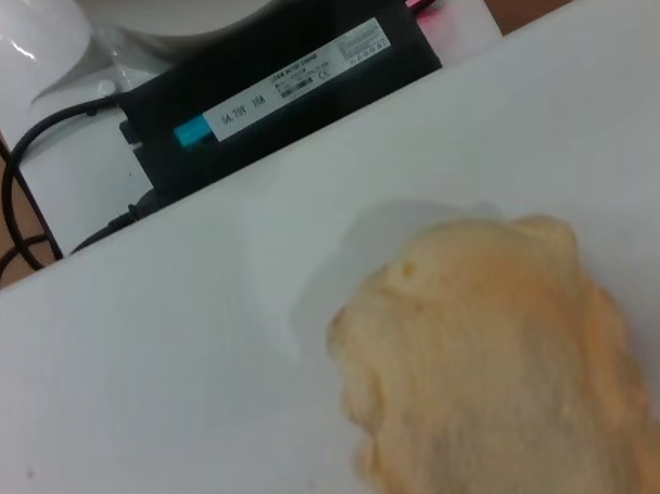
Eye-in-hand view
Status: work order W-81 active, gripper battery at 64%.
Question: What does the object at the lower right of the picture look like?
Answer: A piece of bread or pastry

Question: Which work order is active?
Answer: W-81

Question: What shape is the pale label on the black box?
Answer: A long, thin rectangle

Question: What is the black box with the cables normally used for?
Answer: It is used to supply power or charge a battery.

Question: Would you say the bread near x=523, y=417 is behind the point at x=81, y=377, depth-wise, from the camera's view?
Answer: no

